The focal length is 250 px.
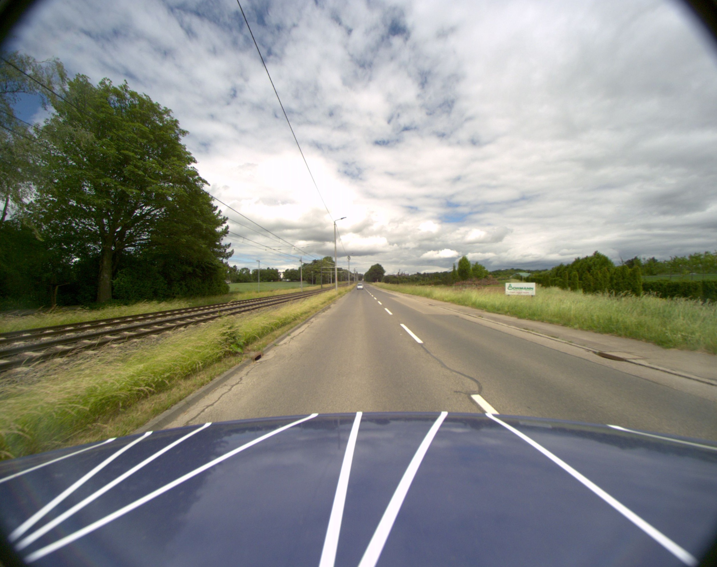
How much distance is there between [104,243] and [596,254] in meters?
67.2

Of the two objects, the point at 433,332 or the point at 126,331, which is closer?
the point at 433,332

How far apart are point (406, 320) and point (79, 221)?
29.5m

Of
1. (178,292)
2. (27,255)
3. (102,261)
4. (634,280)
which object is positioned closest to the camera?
(634,280)

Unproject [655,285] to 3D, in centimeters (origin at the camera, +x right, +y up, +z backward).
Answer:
(2247, 3, -1914)

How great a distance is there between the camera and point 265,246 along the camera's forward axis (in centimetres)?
2884

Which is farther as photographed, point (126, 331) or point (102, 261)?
point (102, 261)

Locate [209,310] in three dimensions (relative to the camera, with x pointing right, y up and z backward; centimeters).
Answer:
(-1037, -166, -1734)

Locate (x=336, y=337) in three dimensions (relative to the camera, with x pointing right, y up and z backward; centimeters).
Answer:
(-74, -162, -793)

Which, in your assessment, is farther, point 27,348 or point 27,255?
point 27,255

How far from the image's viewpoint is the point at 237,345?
17.0 ft

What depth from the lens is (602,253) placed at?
43.0m

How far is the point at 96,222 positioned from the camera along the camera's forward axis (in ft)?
63.4

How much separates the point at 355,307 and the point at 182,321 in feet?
32.0

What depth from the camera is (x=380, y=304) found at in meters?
19.0

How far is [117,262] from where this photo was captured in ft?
71.6

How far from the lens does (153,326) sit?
10.5 m

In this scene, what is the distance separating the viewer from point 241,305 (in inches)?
862

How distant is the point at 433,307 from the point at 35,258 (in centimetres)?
2631

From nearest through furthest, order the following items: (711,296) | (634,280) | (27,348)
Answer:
(27,348) < (711,296) < (634,280)

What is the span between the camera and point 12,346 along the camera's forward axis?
754cm

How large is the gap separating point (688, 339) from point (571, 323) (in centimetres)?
280

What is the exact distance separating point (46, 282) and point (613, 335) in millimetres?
30997
